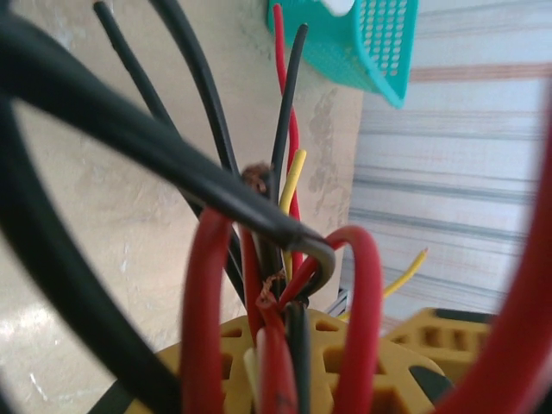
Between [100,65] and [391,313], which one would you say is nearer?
[100,65]

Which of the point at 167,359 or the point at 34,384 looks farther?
the point at 34,384

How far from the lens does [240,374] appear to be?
63mm

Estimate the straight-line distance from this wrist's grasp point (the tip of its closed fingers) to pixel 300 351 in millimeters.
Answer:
27

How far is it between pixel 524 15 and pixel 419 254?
47.0cm

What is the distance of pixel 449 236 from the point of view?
663 mm

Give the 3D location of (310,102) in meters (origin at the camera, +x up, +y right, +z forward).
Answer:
(0.138, 0.051, 0.453)

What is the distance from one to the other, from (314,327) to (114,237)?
0.182 m

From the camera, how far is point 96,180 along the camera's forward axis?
20.4 centimetres

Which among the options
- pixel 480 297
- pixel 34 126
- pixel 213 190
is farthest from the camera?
pixel 480 297

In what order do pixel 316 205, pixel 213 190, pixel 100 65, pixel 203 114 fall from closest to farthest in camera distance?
pixel 213 190
pixel 100 65
pixel 203 114
pixel 316 205

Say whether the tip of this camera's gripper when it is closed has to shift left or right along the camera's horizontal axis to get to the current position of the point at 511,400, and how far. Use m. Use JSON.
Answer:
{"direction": "right", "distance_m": 0.030}

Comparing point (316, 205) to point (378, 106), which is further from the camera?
point (378, 106)

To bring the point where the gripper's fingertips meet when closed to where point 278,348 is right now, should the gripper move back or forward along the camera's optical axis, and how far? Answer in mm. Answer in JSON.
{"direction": "back", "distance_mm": 29}

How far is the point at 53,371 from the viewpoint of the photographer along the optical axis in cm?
19.7

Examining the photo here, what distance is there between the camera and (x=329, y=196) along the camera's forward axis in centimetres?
56.8

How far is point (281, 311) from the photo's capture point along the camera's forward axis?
8.0 centimetres

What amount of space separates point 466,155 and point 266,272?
2.246 ft

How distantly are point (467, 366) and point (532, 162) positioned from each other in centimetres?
61.0

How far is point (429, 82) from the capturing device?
26.30 inches

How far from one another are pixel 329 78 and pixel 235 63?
197 millimetres

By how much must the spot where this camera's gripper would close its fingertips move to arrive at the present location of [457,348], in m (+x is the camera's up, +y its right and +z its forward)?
(-0.031, 0.083, 0.056)

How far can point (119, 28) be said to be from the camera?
0.643 feet

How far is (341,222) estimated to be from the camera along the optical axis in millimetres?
648

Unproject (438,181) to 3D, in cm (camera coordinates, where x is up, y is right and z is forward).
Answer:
(4.6, 33.2, 66.8)

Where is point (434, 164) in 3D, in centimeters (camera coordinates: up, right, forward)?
(8.1, 32.4, 67.0)

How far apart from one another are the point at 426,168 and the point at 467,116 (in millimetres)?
121
